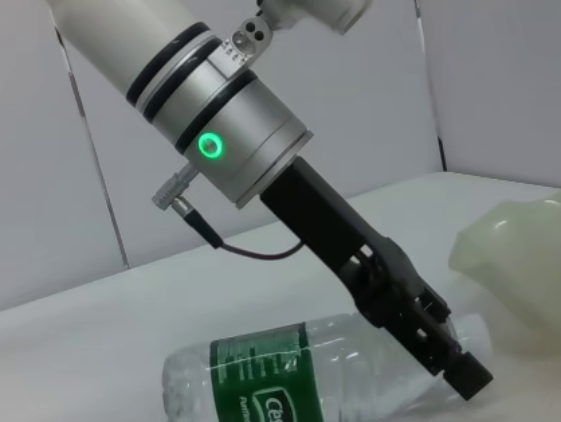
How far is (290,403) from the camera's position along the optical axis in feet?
1.39

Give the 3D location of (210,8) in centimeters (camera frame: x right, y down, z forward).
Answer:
(-7.4, -21.1, 85.7)

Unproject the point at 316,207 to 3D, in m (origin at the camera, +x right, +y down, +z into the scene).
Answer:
(0.017, -0.002, 0.391)

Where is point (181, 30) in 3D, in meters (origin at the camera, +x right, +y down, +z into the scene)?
(-0.047, -0.086, 0.389)

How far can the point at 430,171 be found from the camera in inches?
39.04

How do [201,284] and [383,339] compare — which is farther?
[201,284]

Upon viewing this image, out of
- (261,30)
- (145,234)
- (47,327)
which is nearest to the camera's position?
(261,30)

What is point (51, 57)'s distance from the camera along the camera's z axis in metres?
0.81

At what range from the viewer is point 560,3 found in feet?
2.41

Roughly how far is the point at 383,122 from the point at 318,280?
1.027 ft

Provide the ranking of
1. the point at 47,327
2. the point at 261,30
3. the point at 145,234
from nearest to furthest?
the point at 261,30, the point at 47,327, the point at 145,234

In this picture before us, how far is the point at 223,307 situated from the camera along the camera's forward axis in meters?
0.69

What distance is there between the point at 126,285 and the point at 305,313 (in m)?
0.26

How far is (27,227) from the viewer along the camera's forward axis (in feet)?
2.73

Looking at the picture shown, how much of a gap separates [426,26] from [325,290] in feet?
1.33

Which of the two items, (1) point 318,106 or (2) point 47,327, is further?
(1) point 318,106

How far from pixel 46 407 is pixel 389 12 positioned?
23.15 inches

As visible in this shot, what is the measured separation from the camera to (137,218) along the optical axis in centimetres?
87.3

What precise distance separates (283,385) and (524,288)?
20.1 cm

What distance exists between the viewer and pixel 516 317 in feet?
1.75

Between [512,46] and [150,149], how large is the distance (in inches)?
15.07

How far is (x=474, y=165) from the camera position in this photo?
93.7 cm

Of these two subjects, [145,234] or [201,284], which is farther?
[145,234]
